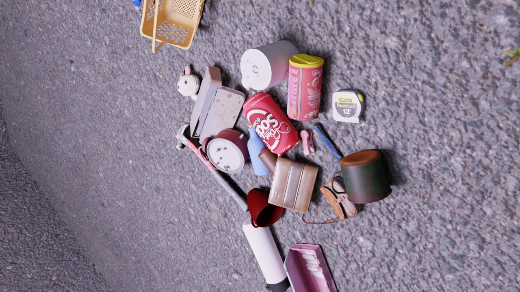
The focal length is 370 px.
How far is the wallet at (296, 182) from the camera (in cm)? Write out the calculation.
Endpoints: (297, 161), (286, 208)
Real span: about 11.2 cm
Span in pixels = sqrt((297 - 286)^2 + (208 - 161)^2) = 48 px
Depth = focal length * real span / span in pixels = 370 * 11.2 / 48 = 86.3 cm
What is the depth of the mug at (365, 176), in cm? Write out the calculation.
Endpoints: (358, 151), (371, 202)
Real span: about 10.3 cm
Span in pixels = sqrt((371 - 358)^2 + (202 - 151)^2) = 53 px
Depth = focal length * real span / span in pixels = 370 * 10.3 / 53 = 71.9 cm
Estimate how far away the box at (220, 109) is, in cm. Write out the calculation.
Endpoints: (218, 67), (194, 137)
Real span: about 19.8 cm
Span in pixels = sqrt((218 - 194)^2 + (137 - 67)^2) = 74 px
Depth = focal length * real span / span in pixels = 370 * 19.8 / 74 = 99.0 cm
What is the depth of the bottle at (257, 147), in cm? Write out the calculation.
Endpoints: (250, 124), (264, 175)
Real span: about 13.2 cm
Span in pixels = sqrt((264 - 250)^2 + (175 - 124)^2) = 53 px
Depth = focal length * real span / span in pixels = 370 * 13.2 / 53 = 92.2 cm
